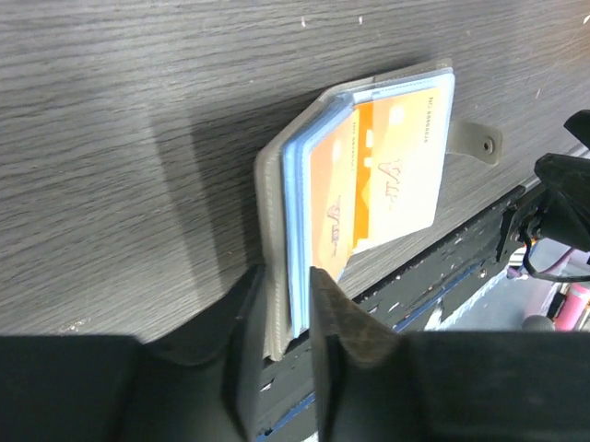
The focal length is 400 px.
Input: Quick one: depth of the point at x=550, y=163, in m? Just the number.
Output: 0.202
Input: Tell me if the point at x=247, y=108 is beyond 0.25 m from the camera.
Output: Nope
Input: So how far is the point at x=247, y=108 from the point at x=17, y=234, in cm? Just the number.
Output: 9.0
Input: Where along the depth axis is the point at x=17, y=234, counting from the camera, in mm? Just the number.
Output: 121
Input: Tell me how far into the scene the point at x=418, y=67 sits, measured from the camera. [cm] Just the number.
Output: 20.9
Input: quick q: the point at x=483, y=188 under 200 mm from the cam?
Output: Nope
